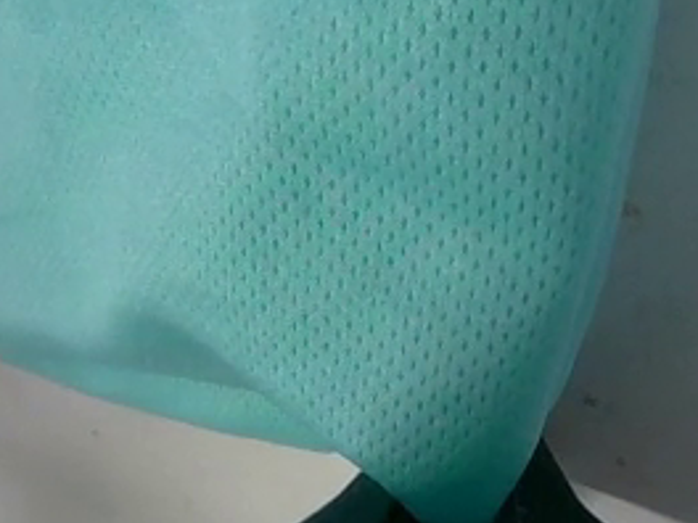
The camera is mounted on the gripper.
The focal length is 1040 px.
[request] Tell which is farther away: the spot at pixel <186, 474> or the spot at pixel <662, 162>. Reply in plain English.
[reply] The spot at pixel <186, 474> is deeper.
[request] Please tell me the depth of the spot at pixel <281, 471> as seen from the camera. (Unit: centimetres) Reply in plain English.
[reply] Its depth is about 19.7 cm.
[request] i need the depth for the spot at pixel <582, 402>
(Unit: centimetres) Reply in plain English.
[reply] 13.3 cm, roughly.
[request] At what distance from the camera does the spot at pixel <400, 410> appear? (Unit: centimetres) Reply in plain English.
[reply] About 11.7 cm from the camera.
[request] Find the depth of the spot at pixel <1, 151>. (Unit: centimetres) Reply in plain English.
[reply] Estimated at 17.0 cm.
[request] Depth to the spot at pixel <577, 117>, please. (Unit: centimetres) Reply in plain English.
[reply] Around 9.8 cm.
